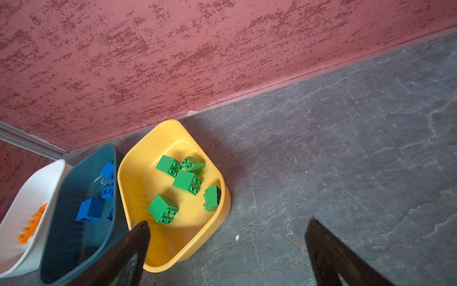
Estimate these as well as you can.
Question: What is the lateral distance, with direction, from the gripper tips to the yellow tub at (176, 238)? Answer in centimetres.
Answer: left: 8.4cm

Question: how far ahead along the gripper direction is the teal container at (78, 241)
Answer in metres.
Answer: ~0.159m

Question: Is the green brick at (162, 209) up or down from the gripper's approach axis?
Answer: down

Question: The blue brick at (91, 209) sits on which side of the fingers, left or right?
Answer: left

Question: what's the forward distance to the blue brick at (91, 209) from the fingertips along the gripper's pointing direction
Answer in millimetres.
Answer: ~199mm

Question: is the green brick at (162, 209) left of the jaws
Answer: yes

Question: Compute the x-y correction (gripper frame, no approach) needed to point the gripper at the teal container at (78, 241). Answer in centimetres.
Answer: left: 31.7cm and down: 25.6cm

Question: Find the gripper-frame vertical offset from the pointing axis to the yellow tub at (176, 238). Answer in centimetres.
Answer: down: 18.8cm

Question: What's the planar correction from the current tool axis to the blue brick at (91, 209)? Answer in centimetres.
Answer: left: 30.1cm and down: 20.9cm

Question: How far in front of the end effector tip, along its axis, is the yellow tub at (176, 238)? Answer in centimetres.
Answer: ~11.8cm

